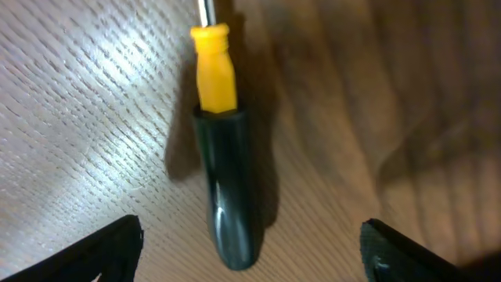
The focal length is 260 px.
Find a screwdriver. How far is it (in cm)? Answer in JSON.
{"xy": [220, 113], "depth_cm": 7.6}
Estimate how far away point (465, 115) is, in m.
0.091
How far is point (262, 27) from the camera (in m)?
0.076
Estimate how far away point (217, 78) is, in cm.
7.3
